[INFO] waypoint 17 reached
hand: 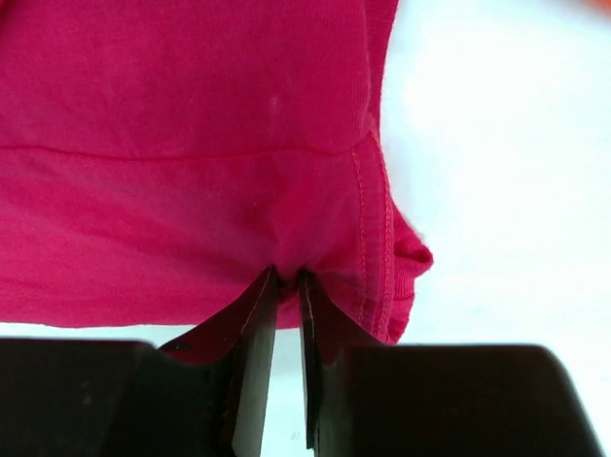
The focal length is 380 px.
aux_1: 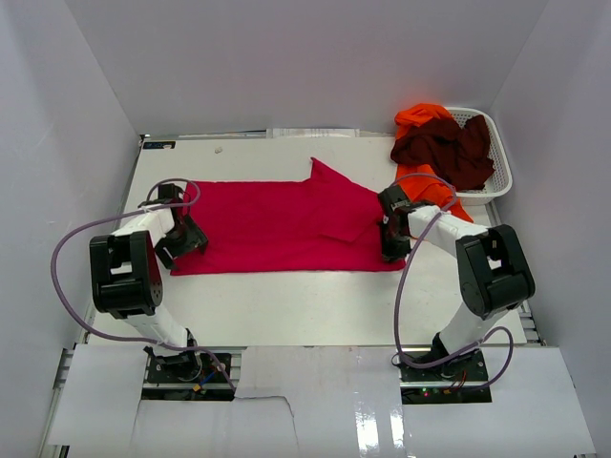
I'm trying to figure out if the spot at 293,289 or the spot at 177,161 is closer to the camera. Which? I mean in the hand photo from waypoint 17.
spot at 177,161
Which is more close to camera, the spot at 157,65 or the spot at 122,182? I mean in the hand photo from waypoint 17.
spot at 157,65
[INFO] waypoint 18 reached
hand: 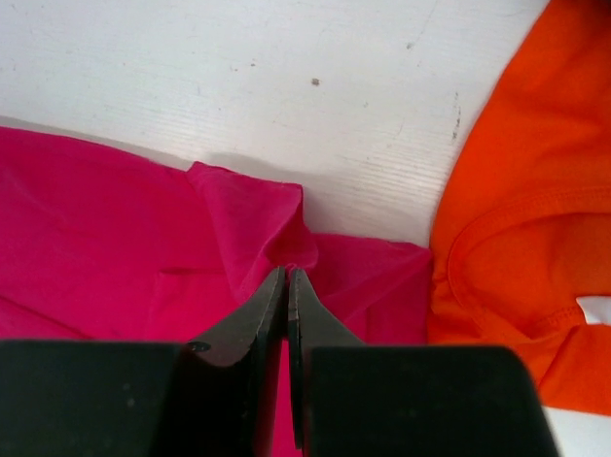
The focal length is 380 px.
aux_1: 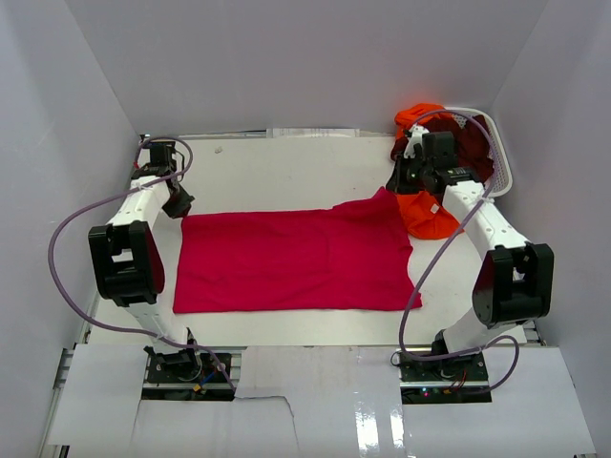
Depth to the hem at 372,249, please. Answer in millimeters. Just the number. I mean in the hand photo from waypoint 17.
131
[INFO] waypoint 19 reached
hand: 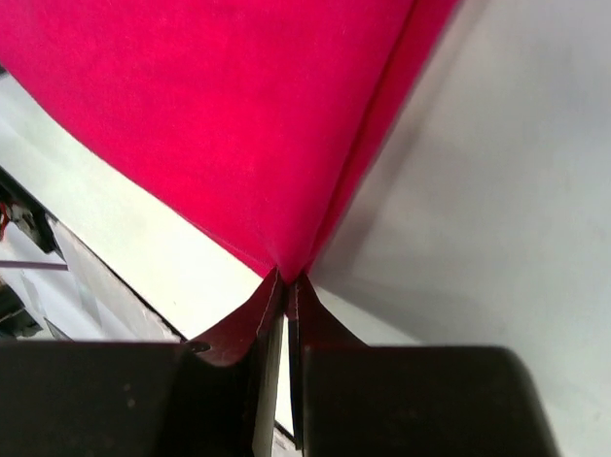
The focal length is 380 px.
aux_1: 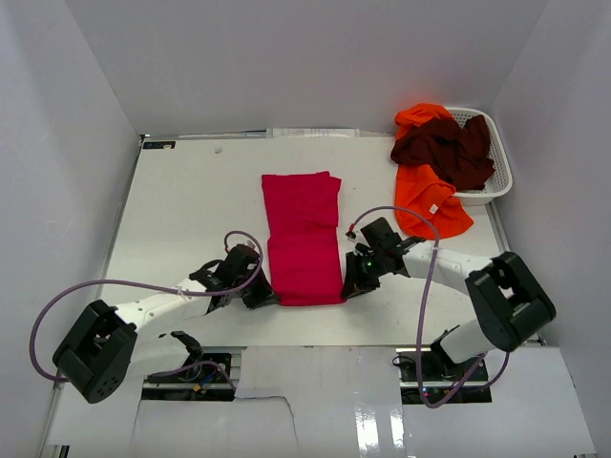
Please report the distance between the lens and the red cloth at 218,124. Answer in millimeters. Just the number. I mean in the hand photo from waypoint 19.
112
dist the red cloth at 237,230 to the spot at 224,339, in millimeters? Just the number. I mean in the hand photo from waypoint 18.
177
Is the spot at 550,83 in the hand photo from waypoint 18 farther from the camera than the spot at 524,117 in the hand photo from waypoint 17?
Yes.
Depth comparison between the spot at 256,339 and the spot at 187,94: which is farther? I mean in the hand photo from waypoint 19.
spot at 187,94
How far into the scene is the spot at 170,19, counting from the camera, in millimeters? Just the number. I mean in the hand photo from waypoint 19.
104
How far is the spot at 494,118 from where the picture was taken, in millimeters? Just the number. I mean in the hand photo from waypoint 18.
256
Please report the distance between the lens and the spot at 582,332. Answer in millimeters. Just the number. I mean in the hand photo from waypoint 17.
173
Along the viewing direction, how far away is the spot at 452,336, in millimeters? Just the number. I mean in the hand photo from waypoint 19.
121
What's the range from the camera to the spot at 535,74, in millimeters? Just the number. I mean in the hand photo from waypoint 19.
73
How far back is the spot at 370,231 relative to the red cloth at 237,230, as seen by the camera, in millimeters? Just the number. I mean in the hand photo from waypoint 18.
39
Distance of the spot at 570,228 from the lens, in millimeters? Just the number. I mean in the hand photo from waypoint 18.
228
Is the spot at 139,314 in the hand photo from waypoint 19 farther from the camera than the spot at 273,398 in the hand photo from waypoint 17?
Yes.
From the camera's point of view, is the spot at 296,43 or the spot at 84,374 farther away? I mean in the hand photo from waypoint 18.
spot at 296,43
